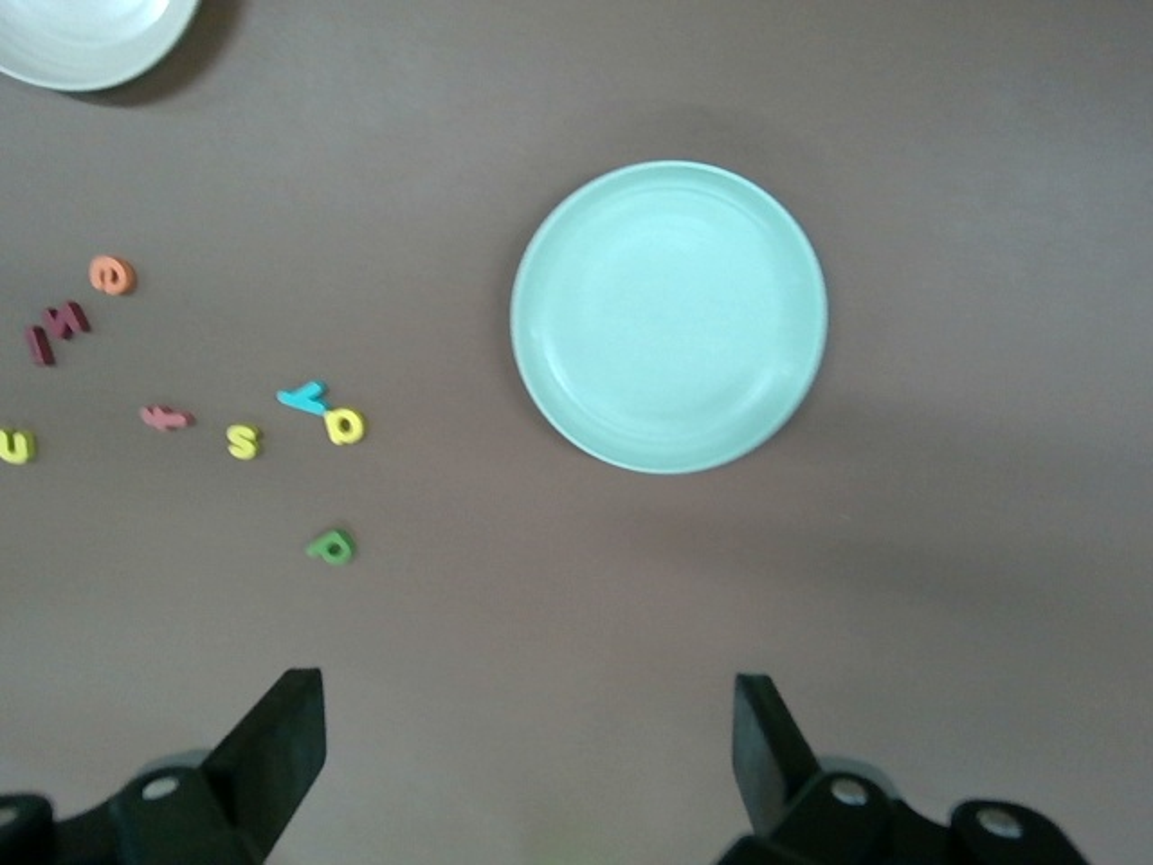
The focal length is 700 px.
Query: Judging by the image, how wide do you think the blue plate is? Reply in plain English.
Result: The width of the blue plate is 7.9 inches.
